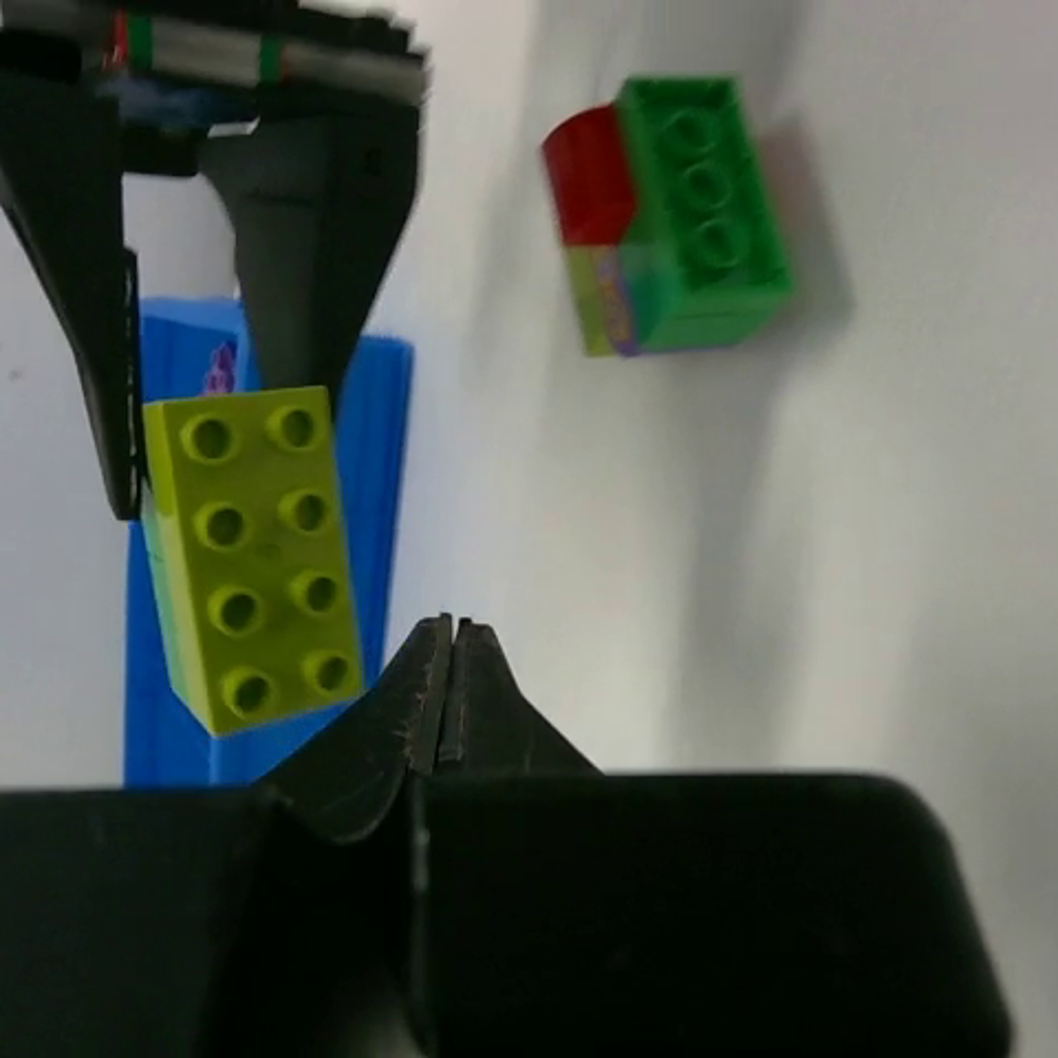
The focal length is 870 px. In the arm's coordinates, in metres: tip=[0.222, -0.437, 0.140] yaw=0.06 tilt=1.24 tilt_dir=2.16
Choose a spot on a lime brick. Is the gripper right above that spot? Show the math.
Lime brick: at (247, 556)
Where the gripper would land: (879, 620)
Offset right in the image ≈ -0.030 m
Offset up in the image ≈ 0.015 m
Image right, in the arm's axes = (cos(yaw), sin(yaw)) = (cos(0.06), sin(0.06)) = (0.998, 0.060)
Image up, in the arm's axes = (-sin(yaw), cos(yaw)) = (-0.060, 0.998)
Move = offset right · image right + offset up · image up = -0.030 · (0.998, 0.060) + 0.015 · (-0.060, 0.998) = (-0.031, 0.013) m
New position = tip + move = (0.222, -0.437) + (-0.031, 0.013) = (0.191, -0.424) m
Distance to move = √((-0.031)² + 0.013²) = 0.034 m
Lined up (within 0.02 m)? 0.034 ≥ 0.02, so no
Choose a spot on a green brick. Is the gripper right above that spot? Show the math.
Green brick: at (702, 247)
Where the gripper would land: (879, 620)
Offset right in the image ≈ -0.012 m
Offset up in the image ≈ 0.092 m
Image right, in the arm's axes = (cos(yaw), sin(yaw)) = (cos(0.06), sin(0.06)) = (0.998, 0.060)
Image up, in the arm's axes = (-sin(yaw), cos(yaw)) = (-0.060, 0.998)
Move = offset right · image right + offset up · image up = -0.012 · (0.998, 0.060) + 0.092 · (-0.060, 0.998) = (-0.017, 0.091) m
New position = tip + move = (0.222, -0.437) + (-0.017, 0.091) = (0.205, -0.346) m
Distance to move = √((-0.017)² + 0.091²) = 0.093 m
Lined up (within 0.02 m)? 0.093 ≥ 0.02, so no
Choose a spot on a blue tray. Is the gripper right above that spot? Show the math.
Blue tray: at (369, 468)
Where the gripper would land: (879, 620)
Offset right in the image ≈ -0.248 m
Offset up in the image ≈ 0.071 m
Image right, in the arm's axes = (cos(yaw), sin(yaw)) = (cos(0.06), sin(0.06)) = (0.998, 0.060)
Image up, in the arm's axes = (-sin(yaw), cos(yaw)) = (-0.060, 0.998)
Move = offset right · image right + offset up · image up = -0.248 · (0.998, 0.060) + 0.071 · (-0.060, 0.998) = (-0.252, 0.056) m
New position = tip + move = (0.222, -0.437) + (-0.252, 0.056) = (-0.030, -0.381) m
Distance to move = √((-0.252)² + 0.056²) = 0.258 m
Lined up (within 0.02 m)? 0.258 ≥ 0.02, so no
